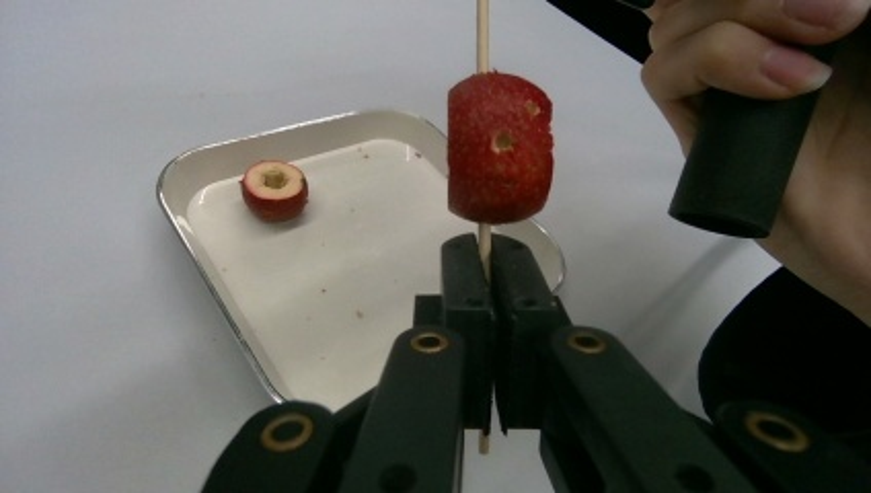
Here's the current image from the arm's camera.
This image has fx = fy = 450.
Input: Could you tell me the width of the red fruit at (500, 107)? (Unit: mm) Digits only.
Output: 20
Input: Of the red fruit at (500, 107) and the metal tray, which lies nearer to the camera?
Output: red fruit
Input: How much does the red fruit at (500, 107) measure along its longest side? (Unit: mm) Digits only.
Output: 28
